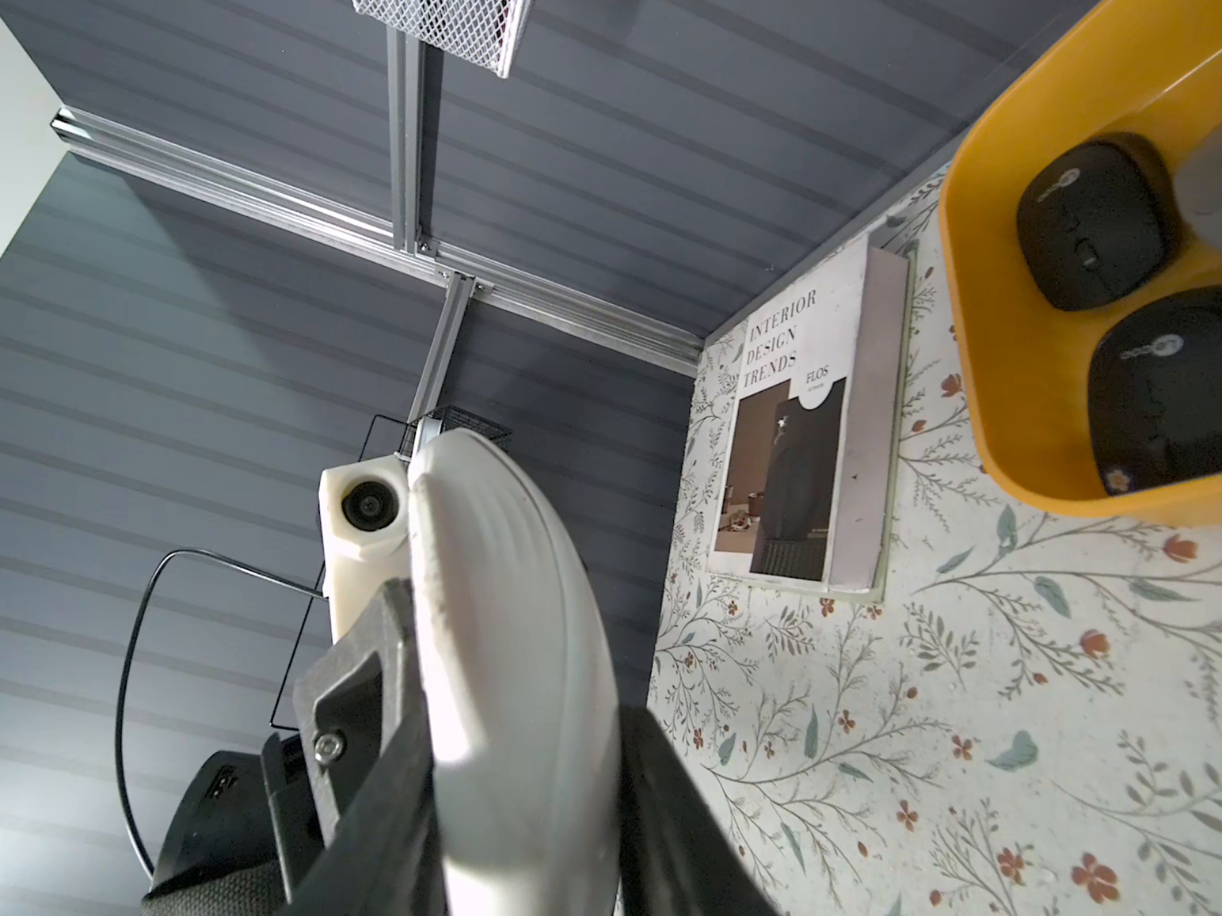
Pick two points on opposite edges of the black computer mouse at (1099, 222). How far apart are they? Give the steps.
True size ≈ 8.3 cm
Edges: (1065, 153), (1133, 289)
Apparent size = √((1133 - 1065)² + (289 - 153)²) = 152 px
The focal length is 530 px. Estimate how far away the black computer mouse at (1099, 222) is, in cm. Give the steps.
Depth = focal length · true size / apparent size = 530 · 8.3 / 152 = 28.9 cm
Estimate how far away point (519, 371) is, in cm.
77.6
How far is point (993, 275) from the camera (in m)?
0.31
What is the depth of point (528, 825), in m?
0.07
